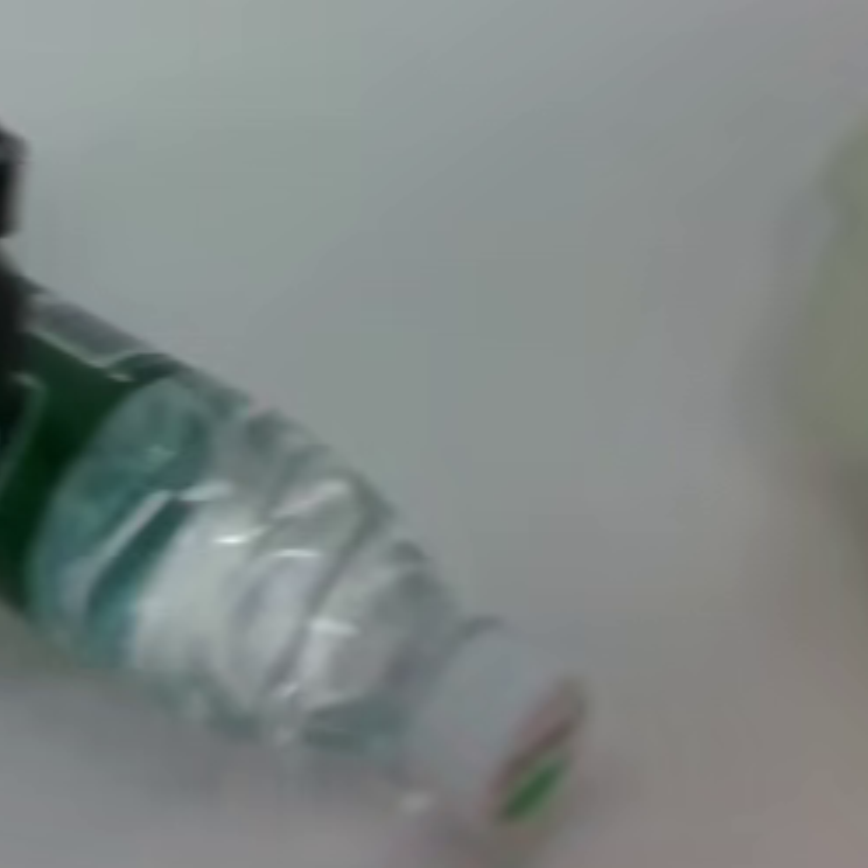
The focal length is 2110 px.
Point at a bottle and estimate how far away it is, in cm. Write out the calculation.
Position in the image: (173, 530)
Opposite edges: (123, 672), (268, 412)
Size in pixels = √((268 − 123)² + (672 − 412)²) = 298 px
Actual size ≈ 5.6 cm
Distance = focal length × actual size / size in pixels = 2110 × 5.6 / 298 = 39.7 cm
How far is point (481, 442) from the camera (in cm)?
46.4
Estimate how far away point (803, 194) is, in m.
0.514
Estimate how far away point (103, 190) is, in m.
0.554
